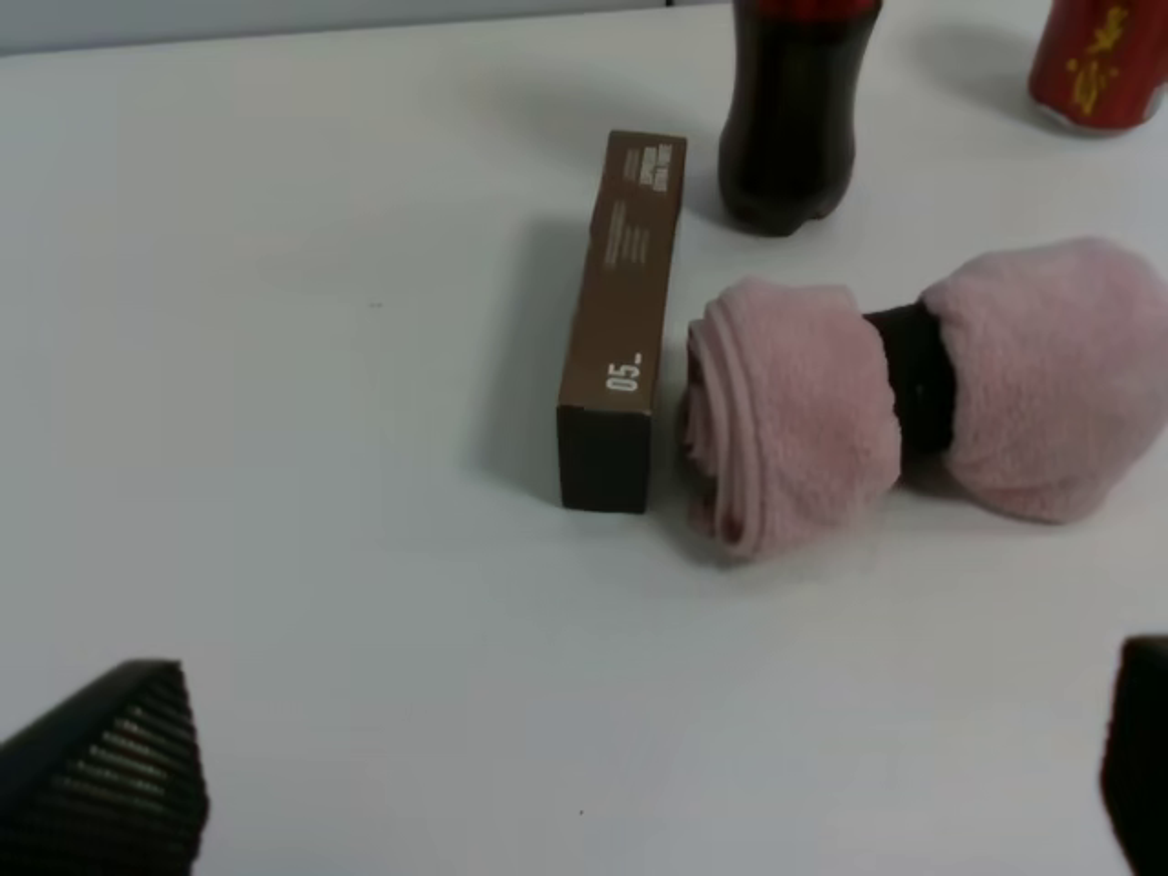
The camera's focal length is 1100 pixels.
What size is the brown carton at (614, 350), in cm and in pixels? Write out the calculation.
True span ≈ 15.7 cm
Opposite edges: (596, 509), (639, 134)
Span in the image = sqrt((639 - 596)^2 + (509 - 134)^2) = 377 px
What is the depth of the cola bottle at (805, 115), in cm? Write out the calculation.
True span ≈ 5.2 cm
Opposite edges: (733, 109), (853, 120)
Span in the image = sqrt((853 - 733)^2 + (120 - 109)^2) = 121 px
Depth = focal length * true span / span in the image = 1100 * 5.2 / 121 = 47.3 cm
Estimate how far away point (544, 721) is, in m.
0.375
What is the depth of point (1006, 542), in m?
0.415
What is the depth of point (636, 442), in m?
0.386
